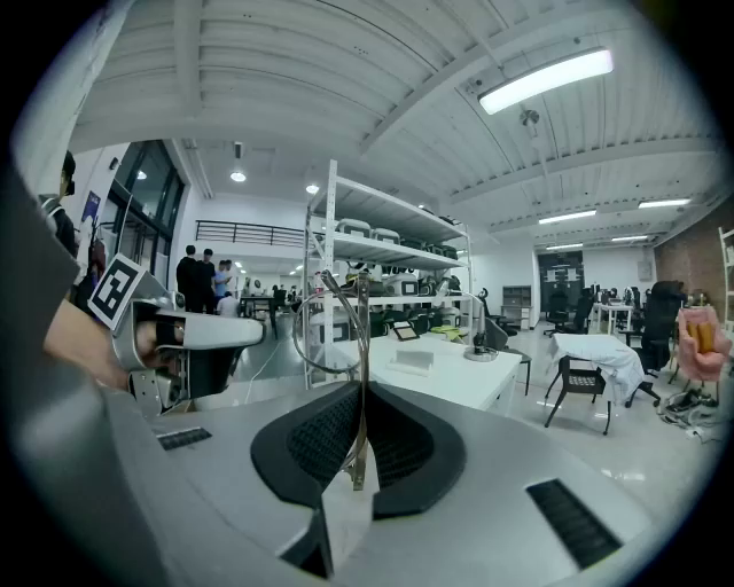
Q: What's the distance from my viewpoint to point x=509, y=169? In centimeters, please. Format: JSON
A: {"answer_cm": 178.9}
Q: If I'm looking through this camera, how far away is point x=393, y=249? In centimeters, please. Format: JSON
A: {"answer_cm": 129.8}
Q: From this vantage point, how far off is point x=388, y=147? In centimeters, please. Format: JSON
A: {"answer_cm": 178.4}
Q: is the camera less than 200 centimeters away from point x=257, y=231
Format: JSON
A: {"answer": false}
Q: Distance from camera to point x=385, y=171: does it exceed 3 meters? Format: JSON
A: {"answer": false}
